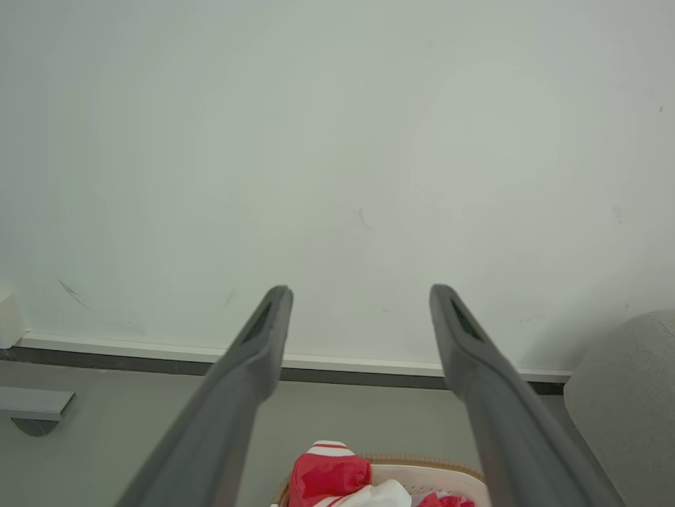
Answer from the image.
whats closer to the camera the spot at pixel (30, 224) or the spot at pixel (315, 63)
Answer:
the spot at pixel (315, 63)
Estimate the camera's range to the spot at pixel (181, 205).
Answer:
0.522 m
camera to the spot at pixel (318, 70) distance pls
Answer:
0.443 m
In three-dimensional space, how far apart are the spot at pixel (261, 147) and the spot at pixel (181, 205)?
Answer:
0.152 m
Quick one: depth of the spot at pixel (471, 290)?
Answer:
0.606 m
